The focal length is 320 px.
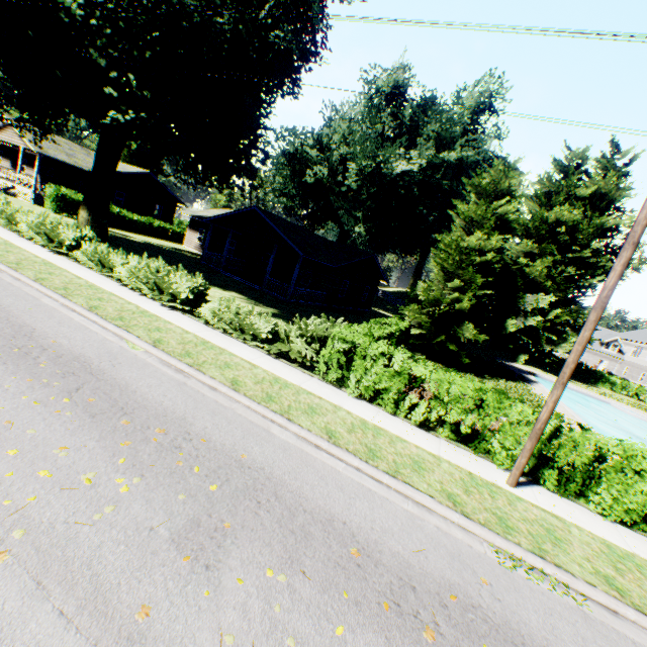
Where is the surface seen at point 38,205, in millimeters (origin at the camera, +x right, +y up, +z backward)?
(-25758, 10660, -29281)

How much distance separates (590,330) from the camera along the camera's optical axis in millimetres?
6816

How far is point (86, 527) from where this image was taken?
11.7 ft

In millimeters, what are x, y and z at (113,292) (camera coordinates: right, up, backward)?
(-7609, 1118, -11734)

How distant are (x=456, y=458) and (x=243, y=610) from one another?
627 cm

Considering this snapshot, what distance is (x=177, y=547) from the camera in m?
3.70

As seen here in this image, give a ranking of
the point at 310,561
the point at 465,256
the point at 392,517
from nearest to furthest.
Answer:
the point at 310,561
the point at 392,517
the point at 465,256

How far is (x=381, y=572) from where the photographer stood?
4277 millimetres

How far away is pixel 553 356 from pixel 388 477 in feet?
124

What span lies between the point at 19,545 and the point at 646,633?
8314 millimetres

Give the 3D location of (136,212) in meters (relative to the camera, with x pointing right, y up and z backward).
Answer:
(-21.69, 12.87, -37.62)

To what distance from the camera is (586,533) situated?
21.9ft

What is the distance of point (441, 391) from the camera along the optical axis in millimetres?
8805

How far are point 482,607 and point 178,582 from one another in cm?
388

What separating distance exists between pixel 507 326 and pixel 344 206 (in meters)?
22.3

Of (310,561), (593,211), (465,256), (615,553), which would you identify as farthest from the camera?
(593,211)

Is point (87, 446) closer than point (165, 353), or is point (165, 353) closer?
point (87, 446)

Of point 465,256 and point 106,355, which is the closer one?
point 106,355

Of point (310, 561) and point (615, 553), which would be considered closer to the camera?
point (310, 561)

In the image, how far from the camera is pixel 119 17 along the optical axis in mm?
13312

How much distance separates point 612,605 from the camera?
197 inches

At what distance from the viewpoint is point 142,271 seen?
12.5 metres

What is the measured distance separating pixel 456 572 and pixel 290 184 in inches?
1558
